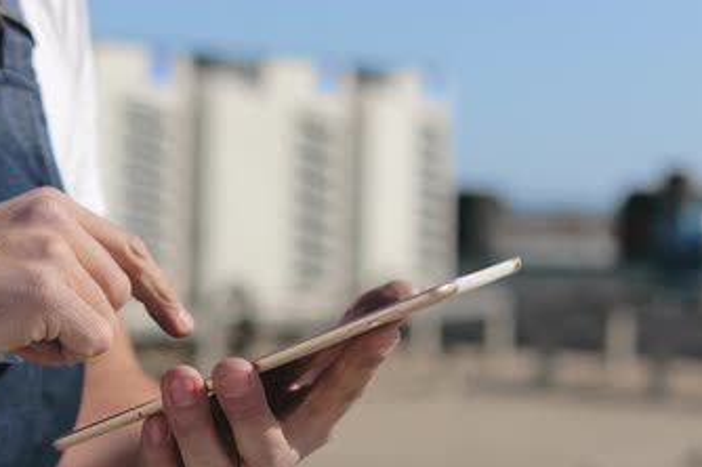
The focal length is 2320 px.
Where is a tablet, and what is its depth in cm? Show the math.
Pixel: (314, 346)
Opposite edges: (53, 442), (520, 261)
Span in the image = sqrt((520 - 53)^2 + (442 - 261)^2) = 501 px
Real span: about 23.0 cm
Depth = focal length * real span / span in the image = 2320 * 23.0 / 501 = 106.5 cm
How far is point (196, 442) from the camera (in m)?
1.112
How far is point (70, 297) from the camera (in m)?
1.015
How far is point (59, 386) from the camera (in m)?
1.245
